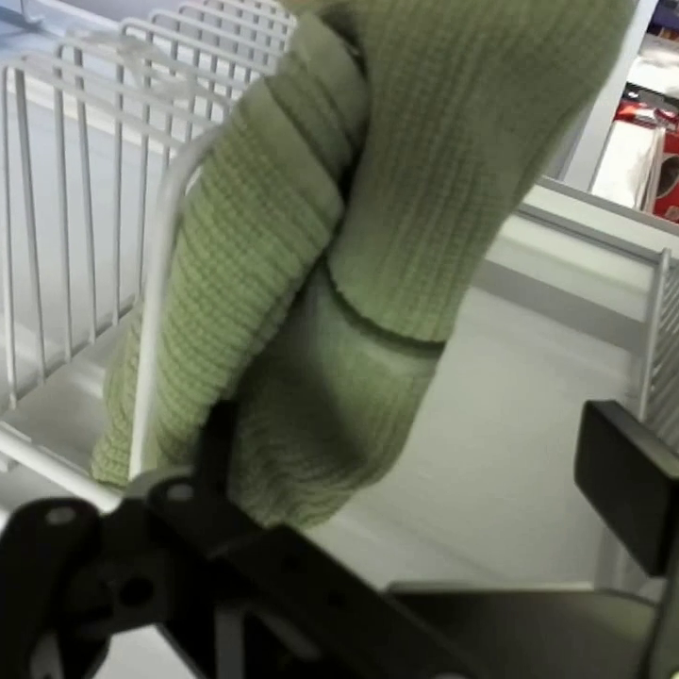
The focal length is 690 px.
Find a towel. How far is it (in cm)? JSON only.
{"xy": [379, 154], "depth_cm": 12.7}
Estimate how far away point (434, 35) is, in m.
0.12
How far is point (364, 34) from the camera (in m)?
0.12
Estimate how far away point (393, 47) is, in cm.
12.2
